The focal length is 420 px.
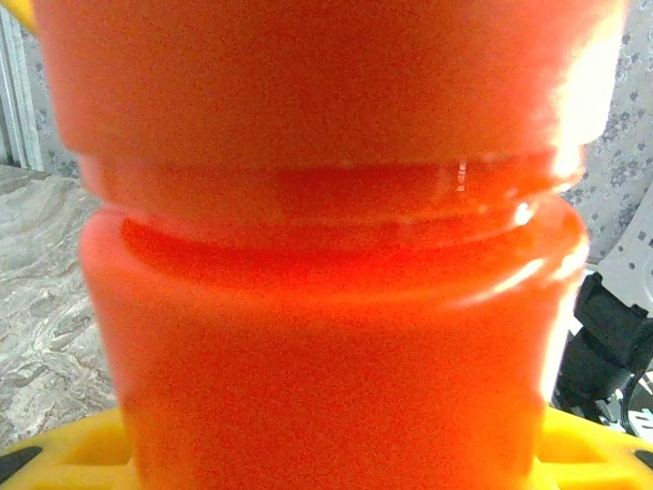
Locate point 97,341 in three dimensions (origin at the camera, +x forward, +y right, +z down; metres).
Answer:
(0.384, -0.211, 0.089)

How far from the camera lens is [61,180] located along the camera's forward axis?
1.933 ft

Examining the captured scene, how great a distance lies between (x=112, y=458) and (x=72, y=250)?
483mm

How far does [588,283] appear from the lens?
1.369 feet

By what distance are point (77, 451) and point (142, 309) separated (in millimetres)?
31

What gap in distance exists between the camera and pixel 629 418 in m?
0.45

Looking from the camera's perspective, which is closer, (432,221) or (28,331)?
(432,221)

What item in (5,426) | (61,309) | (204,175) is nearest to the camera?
(204,175)

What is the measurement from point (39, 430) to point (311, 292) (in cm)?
36.1

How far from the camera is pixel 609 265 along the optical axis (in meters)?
0.39

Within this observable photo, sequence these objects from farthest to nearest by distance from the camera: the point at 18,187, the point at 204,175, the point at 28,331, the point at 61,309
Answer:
the point at 18,187, the point at 61,309, the point at 28,331, the point at 204,175

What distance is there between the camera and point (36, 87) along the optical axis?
1.972 feet

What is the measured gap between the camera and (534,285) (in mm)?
52

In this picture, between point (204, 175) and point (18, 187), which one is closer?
point (204, 175)

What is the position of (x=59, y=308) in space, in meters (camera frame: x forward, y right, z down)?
(0.405, -0.259, 0.061)

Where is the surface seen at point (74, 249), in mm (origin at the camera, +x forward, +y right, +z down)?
(479, -289, 5)

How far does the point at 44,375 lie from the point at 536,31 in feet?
1.37

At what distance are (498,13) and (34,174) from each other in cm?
69.6

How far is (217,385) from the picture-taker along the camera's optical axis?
5.0cm

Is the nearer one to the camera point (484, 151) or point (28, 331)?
point (484, 151)

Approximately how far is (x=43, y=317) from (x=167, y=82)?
1.431 feet

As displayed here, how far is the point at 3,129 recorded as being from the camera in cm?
60.7

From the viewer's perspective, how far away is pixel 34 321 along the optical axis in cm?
38.7
